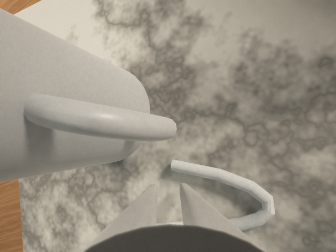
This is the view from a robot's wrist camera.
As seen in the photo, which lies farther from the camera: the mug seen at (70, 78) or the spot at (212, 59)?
the spot at (212, 59)
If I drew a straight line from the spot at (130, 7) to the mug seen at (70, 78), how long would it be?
approx. 9.8 cm
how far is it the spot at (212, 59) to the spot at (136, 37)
approx. 5.7 cm
